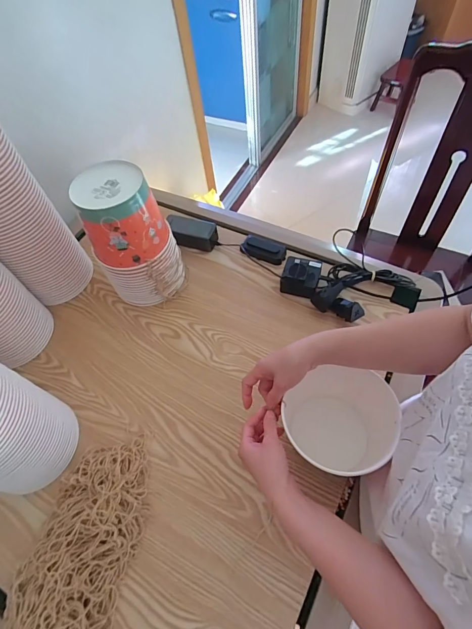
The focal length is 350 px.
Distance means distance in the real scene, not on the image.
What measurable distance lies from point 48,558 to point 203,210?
79.0 centimetres

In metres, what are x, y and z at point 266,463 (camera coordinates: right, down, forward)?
(0.039, 0.192, 0.447)

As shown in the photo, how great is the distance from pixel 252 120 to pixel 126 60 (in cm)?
104.3

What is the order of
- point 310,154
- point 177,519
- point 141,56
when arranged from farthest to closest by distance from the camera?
1. point 310,154
2. point 141,56
3. point 177,519

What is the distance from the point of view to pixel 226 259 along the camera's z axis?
2.711ft

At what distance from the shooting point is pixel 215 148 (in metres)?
2.366

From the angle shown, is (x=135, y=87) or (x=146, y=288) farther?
(x=135, y=87)

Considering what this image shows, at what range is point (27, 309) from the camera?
26.85 inches

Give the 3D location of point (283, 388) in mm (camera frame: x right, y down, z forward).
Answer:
(66, 103, 483)

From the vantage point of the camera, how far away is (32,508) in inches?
22.68

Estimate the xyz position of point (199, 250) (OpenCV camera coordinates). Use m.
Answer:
(-0.089, -0.156, 0.846)

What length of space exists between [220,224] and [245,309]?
267mm

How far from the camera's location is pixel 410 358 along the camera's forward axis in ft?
1.487

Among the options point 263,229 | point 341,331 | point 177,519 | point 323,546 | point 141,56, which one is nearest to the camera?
point 323,546

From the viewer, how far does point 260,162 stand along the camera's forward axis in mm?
2207

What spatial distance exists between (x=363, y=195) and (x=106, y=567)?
240.8cm

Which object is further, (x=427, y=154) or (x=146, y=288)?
(x=427, y=154)

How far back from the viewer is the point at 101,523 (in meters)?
0.501

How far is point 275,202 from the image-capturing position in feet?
7.076

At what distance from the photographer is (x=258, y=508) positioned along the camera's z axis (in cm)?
55.4

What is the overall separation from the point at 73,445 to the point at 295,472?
1.272ft

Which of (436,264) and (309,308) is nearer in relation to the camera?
(309,308)

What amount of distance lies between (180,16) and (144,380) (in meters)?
1.259
